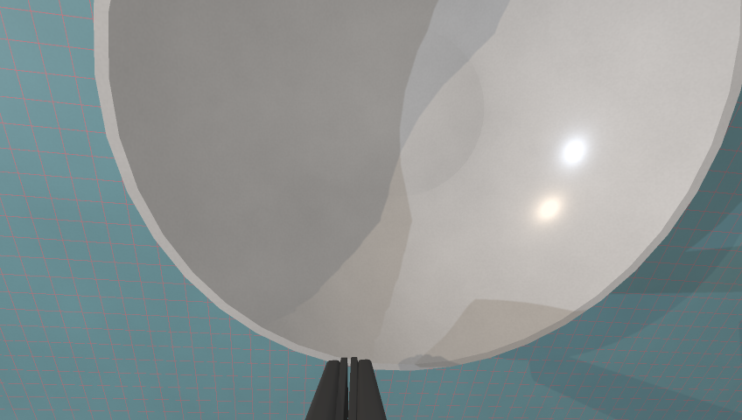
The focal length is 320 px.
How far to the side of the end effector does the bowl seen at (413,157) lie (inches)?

Roughly 1.0in to the right for the bowl seen at (413,157).

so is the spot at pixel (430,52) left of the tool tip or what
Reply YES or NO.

NO

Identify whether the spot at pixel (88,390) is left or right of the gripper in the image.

Left for the spot at pixel (88,390).

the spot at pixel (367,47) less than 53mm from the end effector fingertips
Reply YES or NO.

NO

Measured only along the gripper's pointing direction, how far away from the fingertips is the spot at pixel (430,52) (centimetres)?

3.9cm or so.

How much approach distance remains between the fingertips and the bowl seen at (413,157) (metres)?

Close to 0.049m.

